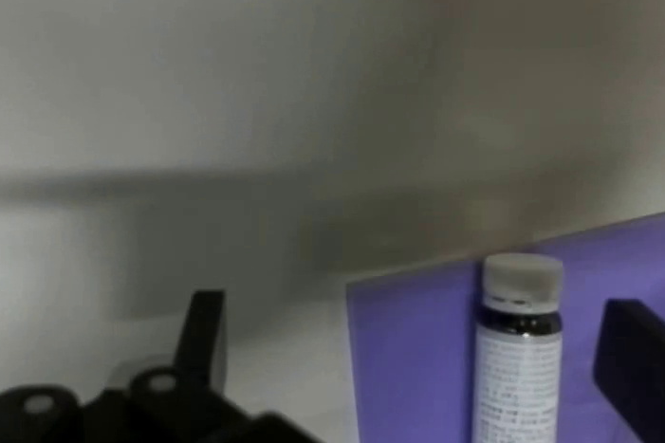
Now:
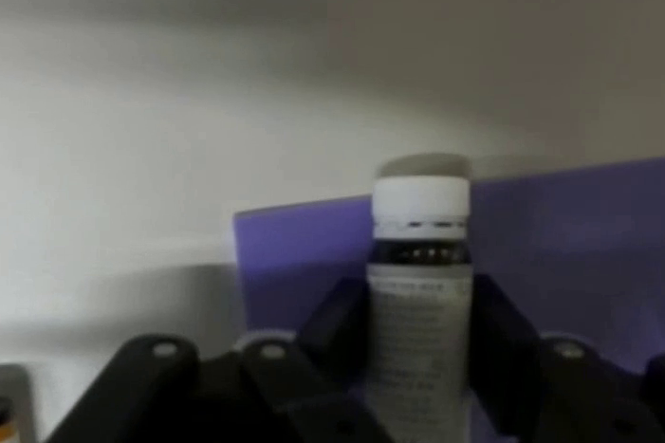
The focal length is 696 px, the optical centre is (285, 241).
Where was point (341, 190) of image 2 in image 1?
[436, 258]
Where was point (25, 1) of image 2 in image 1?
[195, 110]
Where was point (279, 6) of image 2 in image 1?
[398, 106]
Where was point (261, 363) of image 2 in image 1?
on the gripper
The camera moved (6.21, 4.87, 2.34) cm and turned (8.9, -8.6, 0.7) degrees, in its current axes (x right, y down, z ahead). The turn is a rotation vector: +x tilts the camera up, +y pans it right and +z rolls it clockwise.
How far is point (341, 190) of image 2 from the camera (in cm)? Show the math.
Same point in image 1: (436, 258)
Lens distortion: small
With the camera's turn undone = (436, 258) rotated by (-8.9, 8.6, -0.7) degrees = (555, 368)
Disparity in x = 555 - 341 = 214 px
Pixels from centre = 555 - 285 = 270 px
Depth = (focal length · move right - pixels from centre · move ahead) / disparity = (696 · 6.21 - 270 · 2.34) / 214 = (4322.16 - 631.8) / 214 = 3690.36 / 214 = 17.2 cm
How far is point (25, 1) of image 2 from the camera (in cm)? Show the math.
Same point in image 1: (195, 110)
Lens distortion: small
With the camera's turn undone = (195, 110) rotated by (-8.9, 8.6, -0.7) degrees = (300, 221)
Disparity in x = 300 - 25 = 275 px
Pixels from centre = 300 - 285 = 15 px
Depth = (focal length · move right - pixels from centre · move ahead) / disparity = (696 · 6.21 - 15 · 2.34) / 275 = (4322.16 - 35.1) / 275 = 4287.06 / 275 = 15.6 cm
